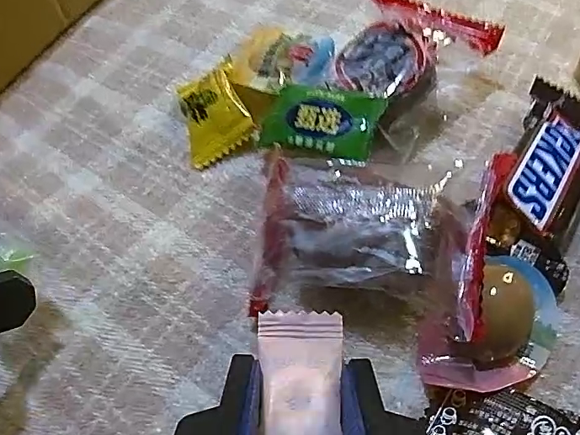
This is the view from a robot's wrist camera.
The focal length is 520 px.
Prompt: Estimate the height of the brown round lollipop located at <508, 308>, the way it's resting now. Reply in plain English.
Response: It's 0.016 m tall.

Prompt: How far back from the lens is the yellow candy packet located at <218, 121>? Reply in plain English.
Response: I'd say 0.192 m.

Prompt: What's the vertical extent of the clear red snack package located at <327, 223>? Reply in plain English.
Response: It's 0.031 m tall.

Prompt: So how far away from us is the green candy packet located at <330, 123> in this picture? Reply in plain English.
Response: Approximately 0.163 m.

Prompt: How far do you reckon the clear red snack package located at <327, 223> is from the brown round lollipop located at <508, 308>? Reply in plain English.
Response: roughly 0.055 m

